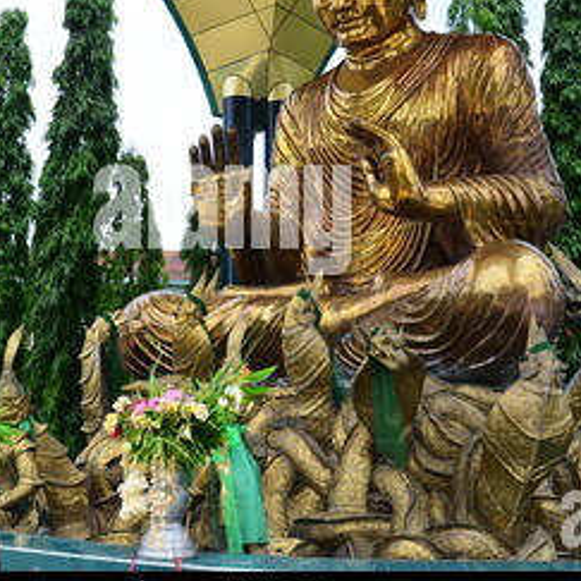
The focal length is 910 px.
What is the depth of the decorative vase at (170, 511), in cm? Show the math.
Edges: (173, 464), (158, 560)
Physical span: about 30.6 cm
Apparent span = sqrt((173 - 158)^2 + (560 - 464)^2) = 97 px
Depth = focal length * physical span / apparent span = 910 * 30.6 / 97 = 287.1 cm
